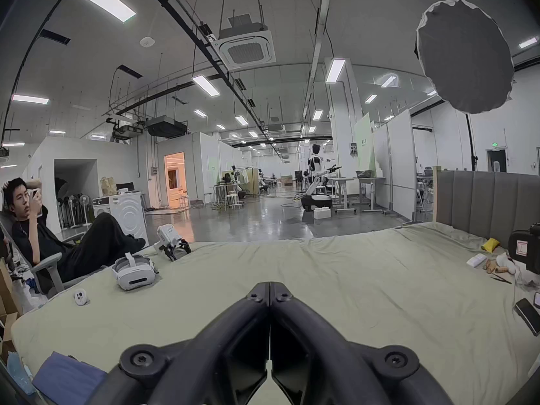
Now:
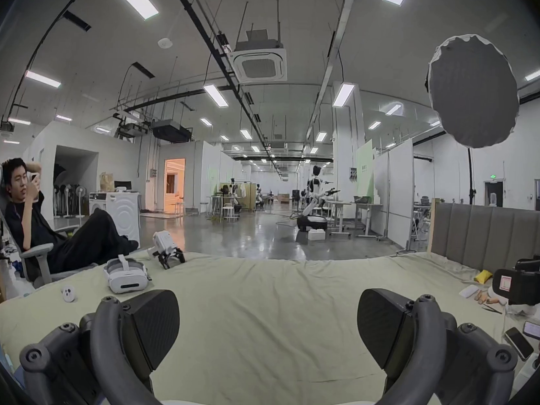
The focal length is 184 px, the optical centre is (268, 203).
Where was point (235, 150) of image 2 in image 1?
[233, 138]
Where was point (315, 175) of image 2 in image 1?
[315, 154]
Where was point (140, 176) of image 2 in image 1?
[141, 176]
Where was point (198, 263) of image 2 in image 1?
[203, 252]
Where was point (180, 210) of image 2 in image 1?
[185, 203]
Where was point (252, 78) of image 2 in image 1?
[241, 64]
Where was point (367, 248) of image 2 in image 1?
[373, 223]
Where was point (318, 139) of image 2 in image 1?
[315, 118]
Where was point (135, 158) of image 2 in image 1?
[134, 159]
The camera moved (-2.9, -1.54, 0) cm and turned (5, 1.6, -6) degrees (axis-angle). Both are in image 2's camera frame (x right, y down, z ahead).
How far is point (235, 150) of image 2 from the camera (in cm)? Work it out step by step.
Match in image 1: (233, 138)
Lens distortion: small
Without the rotation = (233, 138) rotated by (-5, -1.6, 6) degrees = (235, 152)
Disparity in y = 152 - 150 = 2 px, too small to triangulate
Depth by eye ≈ 773.9 cm
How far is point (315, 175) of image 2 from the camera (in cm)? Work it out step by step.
Match in image 1: (315, 154)
Lens distortion: small
Without the rotation = (315, 154) rotated by (-5, -1.6, 6) degrees = (313, 176)
Disparity in x = 313 - 315 = -2 px, too small to triangulate
Depth by eye ≈ 420.2 cm
